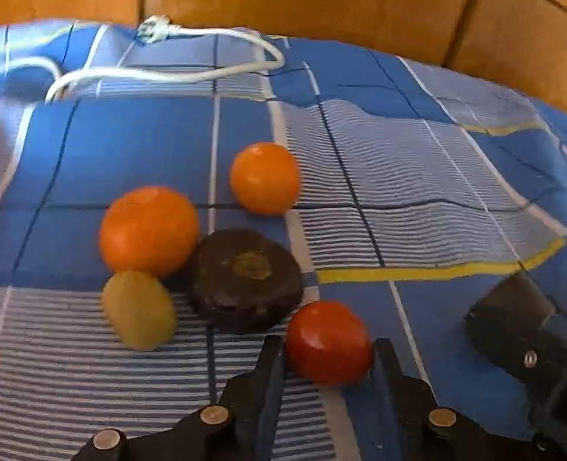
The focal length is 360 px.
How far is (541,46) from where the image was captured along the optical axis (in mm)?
401

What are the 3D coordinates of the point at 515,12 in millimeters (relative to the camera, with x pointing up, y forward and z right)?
(322, 362, 316)

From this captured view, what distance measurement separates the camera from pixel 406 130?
0.262 metres

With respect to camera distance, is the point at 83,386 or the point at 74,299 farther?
the point at 74,299

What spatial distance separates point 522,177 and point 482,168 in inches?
1.41

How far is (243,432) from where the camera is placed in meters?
0.072

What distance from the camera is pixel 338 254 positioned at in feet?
0.547

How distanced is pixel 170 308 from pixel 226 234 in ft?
0.121

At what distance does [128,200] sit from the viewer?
0.433 feet

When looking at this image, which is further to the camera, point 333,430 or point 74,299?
point 74,299

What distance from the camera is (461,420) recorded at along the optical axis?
6.6cm

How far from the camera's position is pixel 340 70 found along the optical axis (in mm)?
313

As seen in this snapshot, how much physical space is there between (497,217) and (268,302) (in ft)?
0.554

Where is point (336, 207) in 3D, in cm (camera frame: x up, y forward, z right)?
(1.2, 19.0, 2.8)

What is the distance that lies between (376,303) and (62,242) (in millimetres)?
149

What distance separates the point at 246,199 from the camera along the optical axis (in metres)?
0.168

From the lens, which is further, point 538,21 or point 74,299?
point 538,21

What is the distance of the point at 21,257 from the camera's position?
0.138 m

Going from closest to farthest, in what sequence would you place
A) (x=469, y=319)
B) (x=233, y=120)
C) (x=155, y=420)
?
(x=155, y=420) < (x=469, y=319) < (x=233, y=120)

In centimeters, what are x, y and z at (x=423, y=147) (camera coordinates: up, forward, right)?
(6.3, 24.8, 10.3)

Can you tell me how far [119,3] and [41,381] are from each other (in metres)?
0.387

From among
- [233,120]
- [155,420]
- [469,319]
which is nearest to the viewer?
[155,420]

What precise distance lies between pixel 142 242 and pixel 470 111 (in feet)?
1.093
